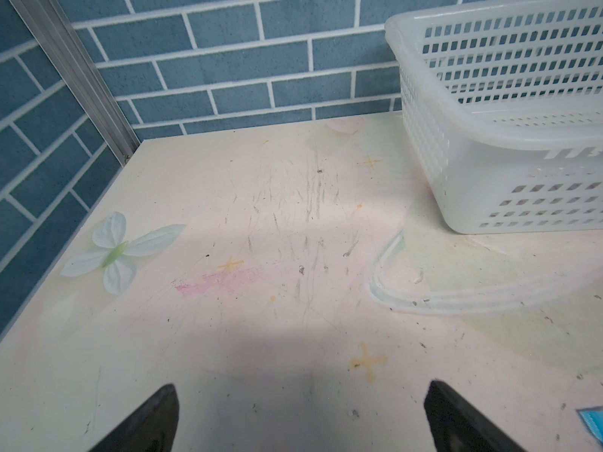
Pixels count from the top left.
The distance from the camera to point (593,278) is 18.6 centimetres.
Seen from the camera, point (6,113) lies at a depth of 29.6 centimetres.
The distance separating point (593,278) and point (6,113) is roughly 58.1 centimetres.
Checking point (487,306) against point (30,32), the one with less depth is point (487,306).
